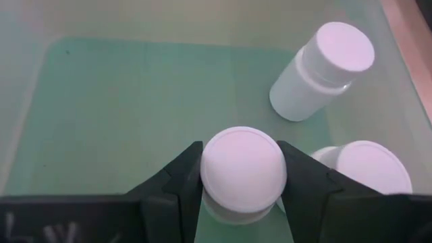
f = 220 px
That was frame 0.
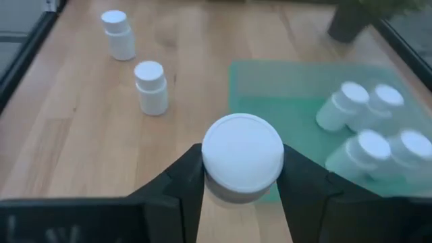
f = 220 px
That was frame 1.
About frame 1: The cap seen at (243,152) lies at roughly 3.6 inches from the camera.
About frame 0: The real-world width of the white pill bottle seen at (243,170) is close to 1.3 inches.
